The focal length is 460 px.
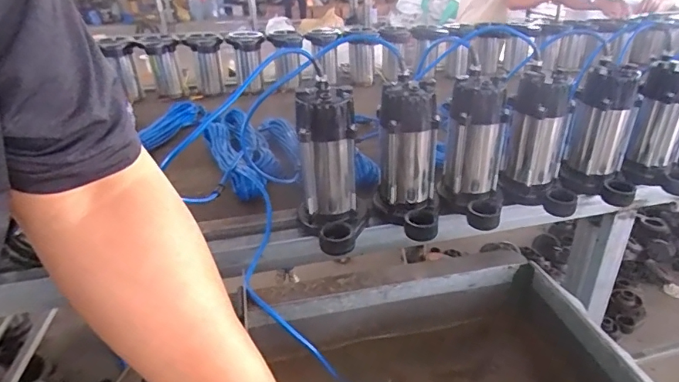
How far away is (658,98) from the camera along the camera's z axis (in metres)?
0.796

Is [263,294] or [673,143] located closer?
[263,294]

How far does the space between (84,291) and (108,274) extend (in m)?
0.023

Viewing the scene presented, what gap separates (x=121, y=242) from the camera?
0.338 m

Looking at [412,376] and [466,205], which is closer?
[412,376]

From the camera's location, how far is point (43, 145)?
0.288 metres

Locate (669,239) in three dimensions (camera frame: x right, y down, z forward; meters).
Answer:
(1.426, 0.207, 1.835)

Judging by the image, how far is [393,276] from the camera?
0.672 m

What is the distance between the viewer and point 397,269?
0.688 meters

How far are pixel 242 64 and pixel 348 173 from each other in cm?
94.3

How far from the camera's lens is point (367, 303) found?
660mm

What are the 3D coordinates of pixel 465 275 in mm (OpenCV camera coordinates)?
(194, 130, 680)

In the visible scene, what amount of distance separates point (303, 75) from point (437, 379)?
113.4 centimetres

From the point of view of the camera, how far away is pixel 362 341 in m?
0.694

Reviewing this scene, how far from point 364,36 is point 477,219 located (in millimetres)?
952

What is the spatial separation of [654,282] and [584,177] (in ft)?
3.751

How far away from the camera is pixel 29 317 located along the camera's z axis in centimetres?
169.5

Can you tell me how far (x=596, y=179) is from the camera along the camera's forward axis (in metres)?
0.832

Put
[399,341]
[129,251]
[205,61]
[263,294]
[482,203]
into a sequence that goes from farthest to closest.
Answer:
[205,61] → [482,203] → [399,341] → [263,294] → [129,251]

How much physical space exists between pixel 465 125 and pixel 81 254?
56.8cm

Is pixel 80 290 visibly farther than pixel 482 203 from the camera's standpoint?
No

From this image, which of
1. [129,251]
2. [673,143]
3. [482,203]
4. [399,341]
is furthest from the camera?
[673,143]

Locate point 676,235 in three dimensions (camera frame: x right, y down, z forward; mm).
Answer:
(1471, 191, 1848)
